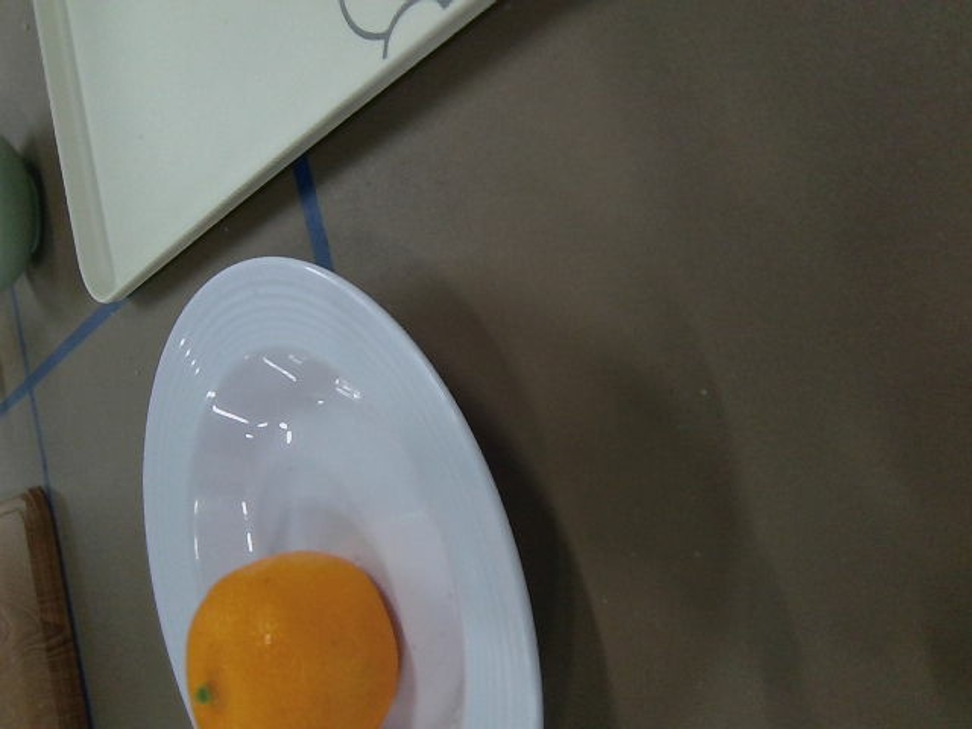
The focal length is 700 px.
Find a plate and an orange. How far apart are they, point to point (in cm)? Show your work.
Plate: pixel (306, 429), depth ≈ 26.6 cm
Orange: pixel (292, 649), depth ≈ 21.4 cm
Difference across the image ≈ 6.3 cm
Depth difference = 26.6 - 21.4 = 5.2 cm
Total distance = sqrt(difference across the image^2 + depth difference^2) = sqrt(6.3^2 + 5.2^2) = 8.2 cm
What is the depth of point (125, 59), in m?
0.363
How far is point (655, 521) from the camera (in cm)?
17.8
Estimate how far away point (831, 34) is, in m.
0.141
